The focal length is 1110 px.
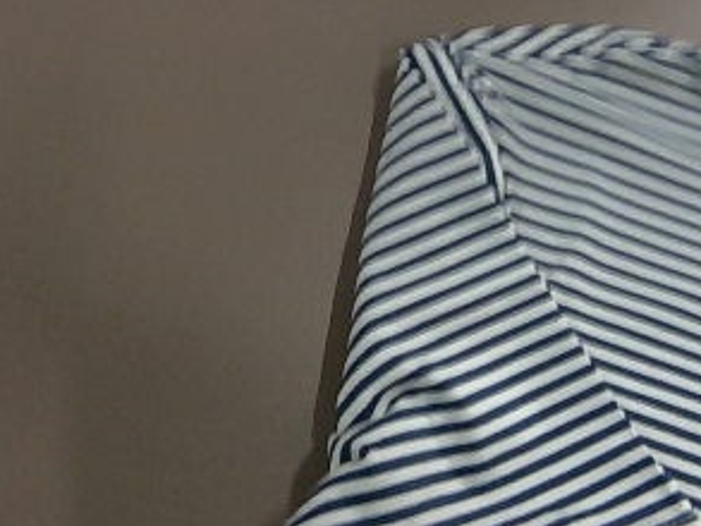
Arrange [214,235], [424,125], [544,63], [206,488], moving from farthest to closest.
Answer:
[544,63] > [424,125] > [214,235] > [206,488]

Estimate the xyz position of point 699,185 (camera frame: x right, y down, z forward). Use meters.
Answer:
(0.110, -0.025, 0.353)

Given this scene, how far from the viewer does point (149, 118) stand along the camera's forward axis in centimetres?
31.5

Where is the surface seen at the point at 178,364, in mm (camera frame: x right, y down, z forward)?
(-45, 26, 292)

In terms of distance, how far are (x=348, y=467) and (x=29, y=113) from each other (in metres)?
0.130

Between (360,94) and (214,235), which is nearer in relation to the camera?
(214,235)

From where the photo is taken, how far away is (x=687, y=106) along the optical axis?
1.196ft

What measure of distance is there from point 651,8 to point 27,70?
207 millimetres

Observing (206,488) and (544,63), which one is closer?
(206,488)

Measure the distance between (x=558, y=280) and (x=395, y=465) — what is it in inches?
2.97

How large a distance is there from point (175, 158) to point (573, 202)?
119mm

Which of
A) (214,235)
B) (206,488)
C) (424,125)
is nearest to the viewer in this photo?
(206,488)

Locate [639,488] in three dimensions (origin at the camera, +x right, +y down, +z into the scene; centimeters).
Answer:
(7.5, 5.9, 29.7)

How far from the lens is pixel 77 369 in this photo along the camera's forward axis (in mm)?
286

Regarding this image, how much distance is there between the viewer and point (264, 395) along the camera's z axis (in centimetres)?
29.5

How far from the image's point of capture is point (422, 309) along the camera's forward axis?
1.016 ft

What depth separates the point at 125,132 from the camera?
312mm

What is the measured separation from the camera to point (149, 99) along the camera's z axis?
31.8 centimetres

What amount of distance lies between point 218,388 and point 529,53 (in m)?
0.150

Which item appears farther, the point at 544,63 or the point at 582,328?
the point at 544,63

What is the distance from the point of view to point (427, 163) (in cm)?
32.7

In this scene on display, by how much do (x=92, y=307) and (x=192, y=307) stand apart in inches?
1.03

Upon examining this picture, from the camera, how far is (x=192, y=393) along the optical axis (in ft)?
0.953
